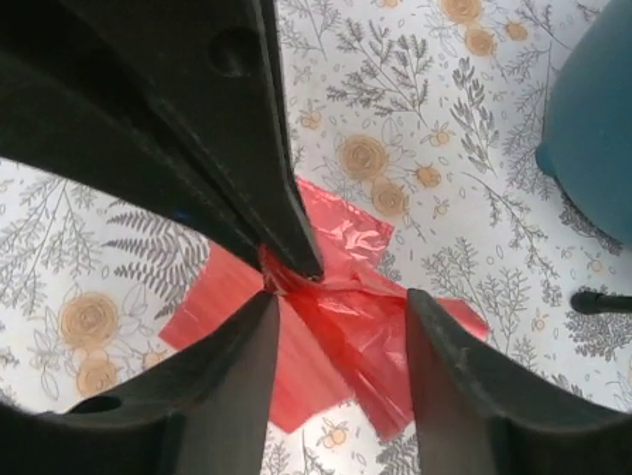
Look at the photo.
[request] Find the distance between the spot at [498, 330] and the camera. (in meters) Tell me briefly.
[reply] The depth is 0.420 metres.
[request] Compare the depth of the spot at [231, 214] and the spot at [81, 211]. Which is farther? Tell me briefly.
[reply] The spot at [81, 211] is deeper.
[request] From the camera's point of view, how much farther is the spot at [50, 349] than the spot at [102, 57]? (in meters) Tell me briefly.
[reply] By about 0.314 metres.
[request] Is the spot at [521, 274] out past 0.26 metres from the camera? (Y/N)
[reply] Y
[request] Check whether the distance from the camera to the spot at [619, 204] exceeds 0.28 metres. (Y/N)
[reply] Y
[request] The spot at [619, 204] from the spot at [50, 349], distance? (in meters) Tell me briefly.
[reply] It comes to 0.413 metres.
